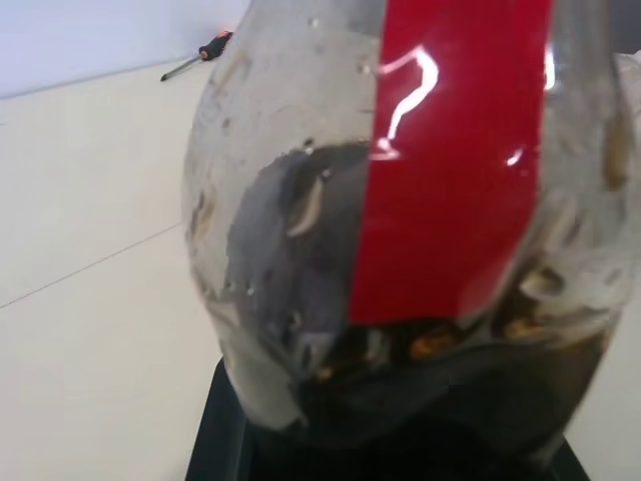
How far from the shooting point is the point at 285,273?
0.121m

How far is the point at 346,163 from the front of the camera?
0.403 feet

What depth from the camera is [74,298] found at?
7.33 inches

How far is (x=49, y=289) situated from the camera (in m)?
0.192

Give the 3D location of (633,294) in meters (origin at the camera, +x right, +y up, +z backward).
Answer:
(0.103, -0.017, -0.128)

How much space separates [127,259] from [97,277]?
0.056 ft

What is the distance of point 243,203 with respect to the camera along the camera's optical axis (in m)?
0.167

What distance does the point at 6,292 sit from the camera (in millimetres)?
192

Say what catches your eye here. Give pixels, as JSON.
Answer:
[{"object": "bottle", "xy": [401, 252]}, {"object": "drink", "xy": [431, 411]}]

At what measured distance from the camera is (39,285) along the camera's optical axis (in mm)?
194

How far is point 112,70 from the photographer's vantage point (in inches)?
19.84

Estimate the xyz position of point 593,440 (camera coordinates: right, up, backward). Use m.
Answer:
(0.086, -0.063, -0.123)
